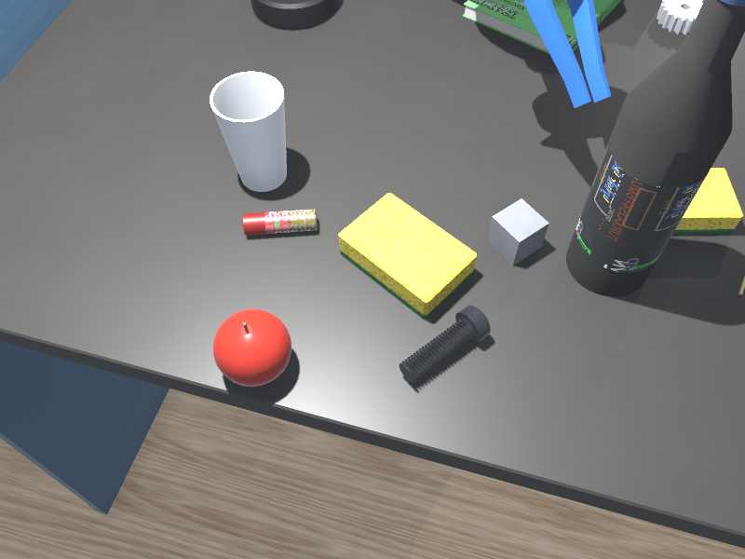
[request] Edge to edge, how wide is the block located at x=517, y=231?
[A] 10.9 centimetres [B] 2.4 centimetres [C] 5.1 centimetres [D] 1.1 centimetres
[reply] [C]
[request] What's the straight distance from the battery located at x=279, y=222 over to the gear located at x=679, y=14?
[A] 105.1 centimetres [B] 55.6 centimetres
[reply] [B]
